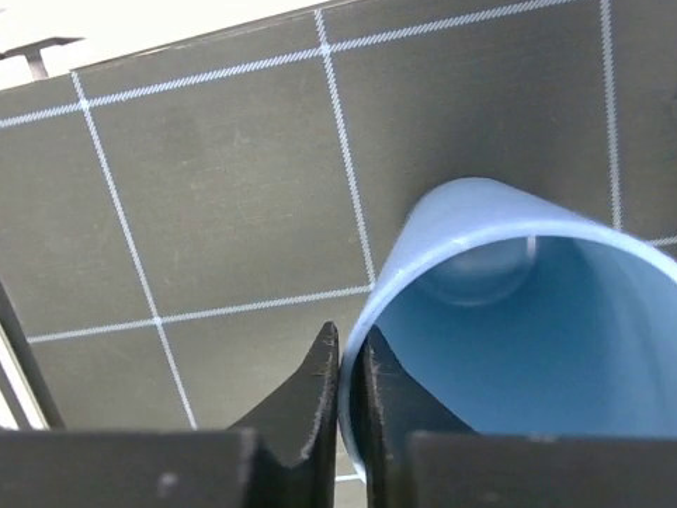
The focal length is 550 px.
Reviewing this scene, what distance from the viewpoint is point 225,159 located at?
244 mm

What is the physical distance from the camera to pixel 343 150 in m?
0.24

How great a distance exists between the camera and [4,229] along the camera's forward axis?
0.27 m

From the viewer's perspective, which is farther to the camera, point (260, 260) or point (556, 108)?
point (260, 260)

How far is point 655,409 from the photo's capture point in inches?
5.28

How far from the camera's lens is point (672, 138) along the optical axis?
0.714 feet

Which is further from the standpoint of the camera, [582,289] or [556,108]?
[556,108]

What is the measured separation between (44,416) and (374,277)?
19.9 cm

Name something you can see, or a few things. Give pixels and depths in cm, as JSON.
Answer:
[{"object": "light blue tumbler", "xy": [542, 317], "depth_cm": 20.6}]

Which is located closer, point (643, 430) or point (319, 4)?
point (643, 430)

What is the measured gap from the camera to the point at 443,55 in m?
0.22

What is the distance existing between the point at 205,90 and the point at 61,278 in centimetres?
11.9

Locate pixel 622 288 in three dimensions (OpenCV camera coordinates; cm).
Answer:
(8.2, 1.0, 15.5)

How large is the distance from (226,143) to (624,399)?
0.596 feet

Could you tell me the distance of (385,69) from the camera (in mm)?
225

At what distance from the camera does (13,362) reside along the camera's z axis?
0.29 m

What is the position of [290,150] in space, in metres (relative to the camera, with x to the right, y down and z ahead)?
(-0.021, -0.044, 0.240)

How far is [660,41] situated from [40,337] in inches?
12.30
